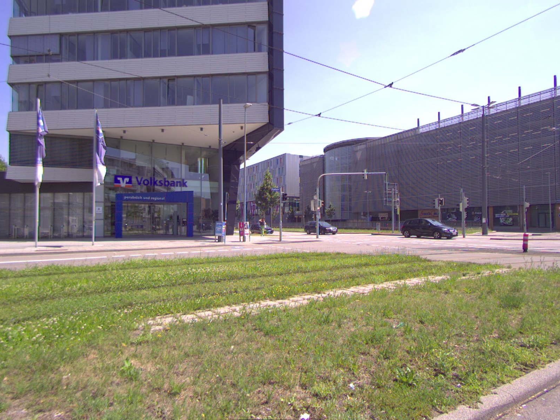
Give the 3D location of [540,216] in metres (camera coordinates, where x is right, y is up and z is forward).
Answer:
(46.62, -1.05, 64.25)

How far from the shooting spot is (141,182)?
30260 mm

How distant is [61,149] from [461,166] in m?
72.9

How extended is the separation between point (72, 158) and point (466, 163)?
71691mm

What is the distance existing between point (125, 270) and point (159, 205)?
2738 centimetres

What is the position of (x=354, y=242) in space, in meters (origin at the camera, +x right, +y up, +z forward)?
(4.47, -1.88, 21.16)

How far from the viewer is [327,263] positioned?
10.4 meters

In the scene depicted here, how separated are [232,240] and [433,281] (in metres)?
14.7

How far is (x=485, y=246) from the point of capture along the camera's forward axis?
1806 cm

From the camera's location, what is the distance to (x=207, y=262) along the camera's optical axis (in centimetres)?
1099

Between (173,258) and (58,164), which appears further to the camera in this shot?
(58,164)

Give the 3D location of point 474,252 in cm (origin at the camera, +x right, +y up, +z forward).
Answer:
(809, -170, 1480)

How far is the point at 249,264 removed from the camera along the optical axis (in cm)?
982

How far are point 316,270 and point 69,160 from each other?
88.1 feet

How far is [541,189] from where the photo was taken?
203ft

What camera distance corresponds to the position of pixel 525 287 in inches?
281

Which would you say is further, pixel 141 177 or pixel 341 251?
pixel 141 177

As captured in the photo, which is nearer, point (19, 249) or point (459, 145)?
point (19, 249)

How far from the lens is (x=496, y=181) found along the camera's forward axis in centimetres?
6826

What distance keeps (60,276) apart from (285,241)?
1434cm

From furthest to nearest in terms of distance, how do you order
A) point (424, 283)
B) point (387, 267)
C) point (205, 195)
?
point (205, 195) → point (387, 267) → point (424, 283)

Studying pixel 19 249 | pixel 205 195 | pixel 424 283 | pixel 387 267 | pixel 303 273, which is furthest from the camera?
pixel 205 195

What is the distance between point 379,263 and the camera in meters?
10.7
